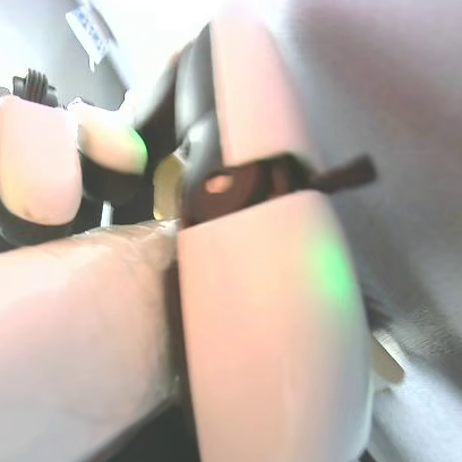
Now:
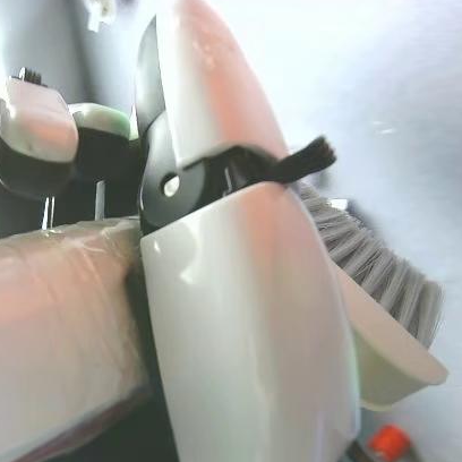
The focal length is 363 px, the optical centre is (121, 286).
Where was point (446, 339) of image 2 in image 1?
[445, 429]
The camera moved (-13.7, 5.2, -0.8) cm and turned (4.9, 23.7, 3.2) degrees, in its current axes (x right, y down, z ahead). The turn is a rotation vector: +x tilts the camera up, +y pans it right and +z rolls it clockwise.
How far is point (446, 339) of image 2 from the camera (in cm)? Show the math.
Same point in image 1: (445, 429)
Lens distortion: too large to triangulate
Depth by eye ≈ 24.3 cm
